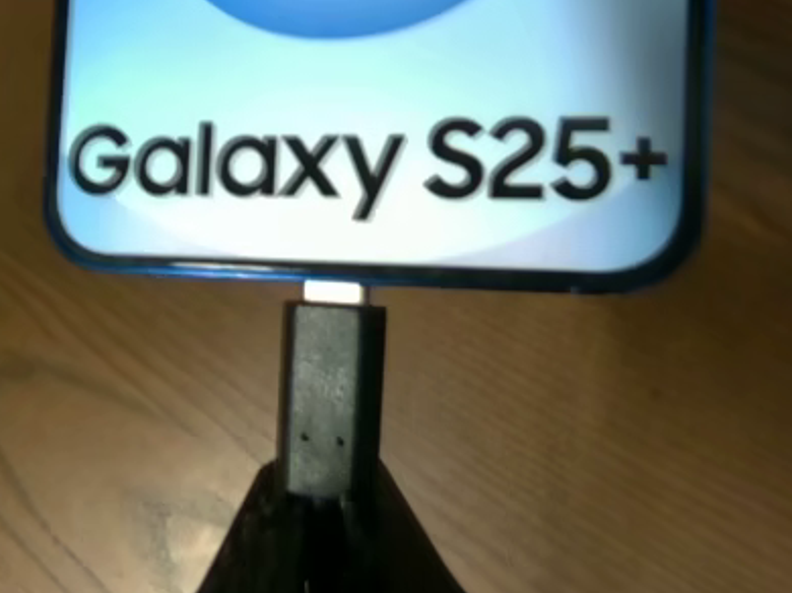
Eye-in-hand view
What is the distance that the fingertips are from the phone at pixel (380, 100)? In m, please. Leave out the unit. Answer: 0.060
